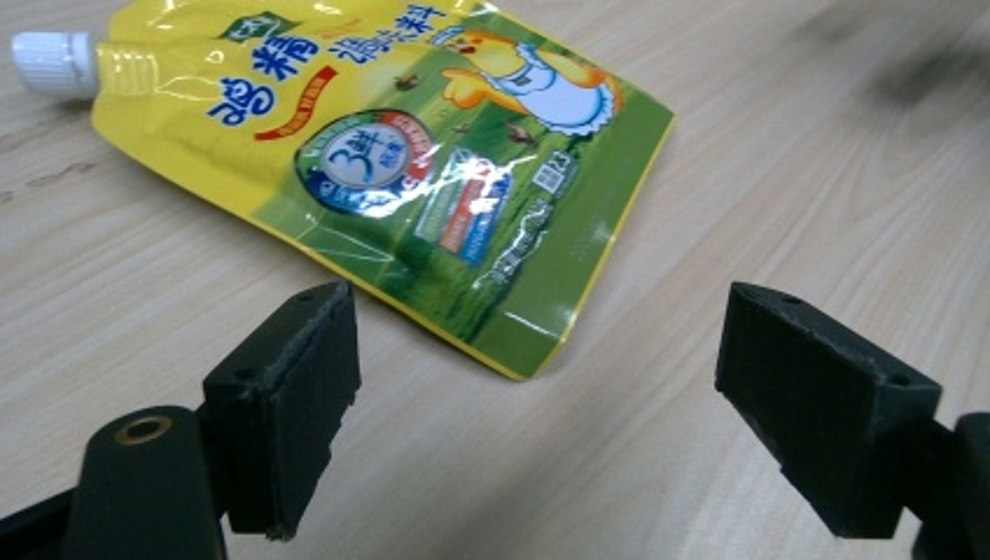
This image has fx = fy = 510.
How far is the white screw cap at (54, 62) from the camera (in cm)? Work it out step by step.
Actual size ~ 2.0 cm
Endpoints: (54, 33), (54, 96)
Size in pixels = 96 - 33 = 63 px
Depth = focal length * actual size / size in pixels = 510 * 2.0 / 63 = 16.2 cm
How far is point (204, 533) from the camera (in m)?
0.05
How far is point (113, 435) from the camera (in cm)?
6.1
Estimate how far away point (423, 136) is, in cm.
16.3
